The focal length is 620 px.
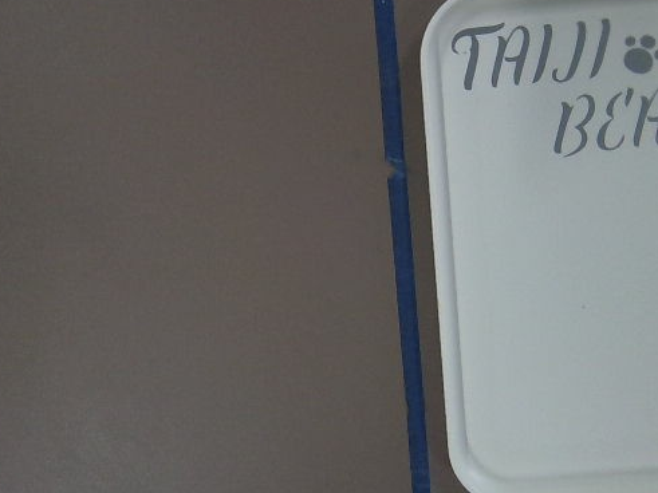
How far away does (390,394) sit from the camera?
1.102 feet

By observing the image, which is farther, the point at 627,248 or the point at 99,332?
the point at 99,332

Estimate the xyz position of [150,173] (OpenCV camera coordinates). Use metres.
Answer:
(-0.095, -0.039, 0.330)

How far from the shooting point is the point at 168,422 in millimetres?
345

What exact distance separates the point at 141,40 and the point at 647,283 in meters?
0.290

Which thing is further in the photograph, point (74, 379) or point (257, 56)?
point (74, 379)

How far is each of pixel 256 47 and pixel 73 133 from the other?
108 millimetres

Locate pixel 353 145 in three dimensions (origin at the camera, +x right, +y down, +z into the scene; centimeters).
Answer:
(1.2, -5.2, 32.3)

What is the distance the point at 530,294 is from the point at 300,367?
127 mm

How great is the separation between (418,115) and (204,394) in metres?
0.188

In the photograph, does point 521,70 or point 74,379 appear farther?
point 74,379

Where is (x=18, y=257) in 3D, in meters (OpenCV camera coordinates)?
(-0.170, 0.006, 0.338)

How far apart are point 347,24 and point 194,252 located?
14.3 cm

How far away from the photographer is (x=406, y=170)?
323 millimetres

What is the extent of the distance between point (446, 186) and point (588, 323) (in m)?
0.103

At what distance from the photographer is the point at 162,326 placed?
0.339m

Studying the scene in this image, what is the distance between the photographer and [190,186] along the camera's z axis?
33.0cm

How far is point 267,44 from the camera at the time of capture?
1.048 ft

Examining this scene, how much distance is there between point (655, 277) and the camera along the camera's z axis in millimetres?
320

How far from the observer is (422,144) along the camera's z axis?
0.321 m

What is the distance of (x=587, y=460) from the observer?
1.091 ft
